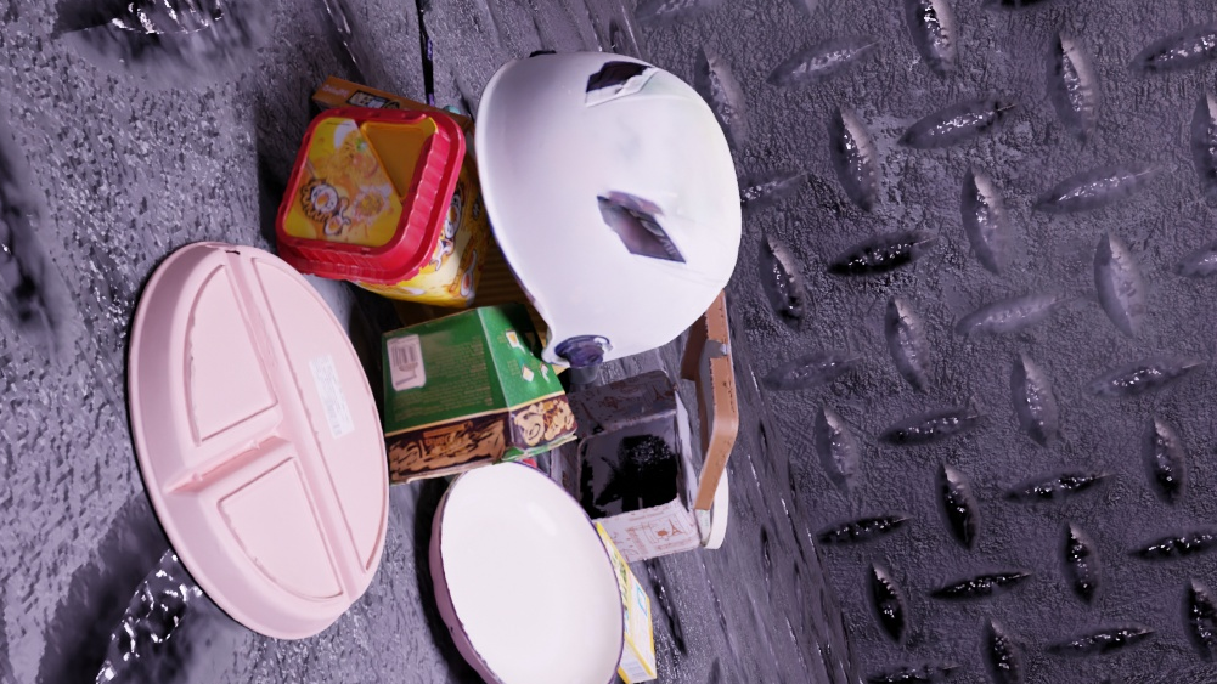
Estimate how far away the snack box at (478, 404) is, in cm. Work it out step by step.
Edges: (381, 416), (558, 377)
Actual size ≈ 12.5 cm
Size in the image = √((558 − 381)² + (416 − 377)²) = 181 px
Focal length ≈ 1120 px
Depth = focal length × actual size ÷ size in the image = 1120 × 12.5 ÷ 181 = 77.3 cm
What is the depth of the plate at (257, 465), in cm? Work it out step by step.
Edges: (205, 242), (305, 638)
Actual size ≈ 23.1 cm
Size in the image = √((305 − 205)² + (638 − 242)²) = 408 px
Depth = focal length × actual size ÷ size in the image = 1120 × 23.1 ÷ 408 = 63.4 cm
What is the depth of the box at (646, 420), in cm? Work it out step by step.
Edges: (718, 296), (718, 548)
Actual size ≈ 24.2 cm
Size in the image = 548 − 296 = 252 px
Depth = focal length × actual size ÷ size in the image = 1120 × 24.2 ÷ 252 = 107.6 cm
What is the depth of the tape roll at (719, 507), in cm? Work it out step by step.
Edges: (724, 469), (718, 548)
Actual size ≈ 7.6 cm
Size in the image = √((724 − 718)² + (548 − 469)²) = 79 px
Depth = focal length × actual size ÷ size in the image = 1120 × 7.6 ÷ 79 = 107.7 cm
